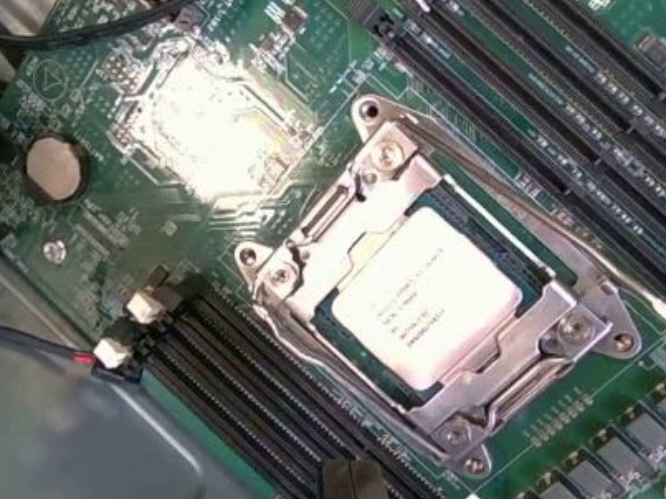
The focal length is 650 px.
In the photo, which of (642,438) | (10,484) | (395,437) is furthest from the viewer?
(395,437)

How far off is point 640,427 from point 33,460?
16.5cm

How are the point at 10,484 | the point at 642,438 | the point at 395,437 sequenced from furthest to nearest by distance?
the point at 395,437 > the point at 642,438 > the point at 10,484

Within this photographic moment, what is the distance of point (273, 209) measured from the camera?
196 millimetres

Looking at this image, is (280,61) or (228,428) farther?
(228,428)

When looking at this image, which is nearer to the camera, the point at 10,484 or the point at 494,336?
the point at 10,484

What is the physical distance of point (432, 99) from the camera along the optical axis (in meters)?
0.18

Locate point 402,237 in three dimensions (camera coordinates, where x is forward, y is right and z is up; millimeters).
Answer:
(182, 19, 3)

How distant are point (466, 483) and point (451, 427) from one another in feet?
0.08

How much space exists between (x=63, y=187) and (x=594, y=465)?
0.18 meters

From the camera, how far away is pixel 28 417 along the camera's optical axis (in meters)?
0.18

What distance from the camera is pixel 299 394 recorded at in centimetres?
20.2

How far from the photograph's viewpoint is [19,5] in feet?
0.72

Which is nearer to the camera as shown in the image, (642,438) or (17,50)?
(642,438)

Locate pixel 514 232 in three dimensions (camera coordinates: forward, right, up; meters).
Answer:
(0.179, 0.049, 0.004)

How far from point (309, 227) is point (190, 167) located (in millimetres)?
43

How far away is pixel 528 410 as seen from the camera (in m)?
0.19

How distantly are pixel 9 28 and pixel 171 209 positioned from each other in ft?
0.29

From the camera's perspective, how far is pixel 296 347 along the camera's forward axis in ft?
0.66

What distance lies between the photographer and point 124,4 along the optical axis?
0.20 metres

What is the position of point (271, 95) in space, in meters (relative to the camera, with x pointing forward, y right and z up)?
(0.191, -0.018, 0.044)

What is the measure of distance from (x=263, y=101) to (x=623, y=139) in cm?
9.7

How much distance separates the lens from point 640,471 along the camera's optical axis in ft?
0.60
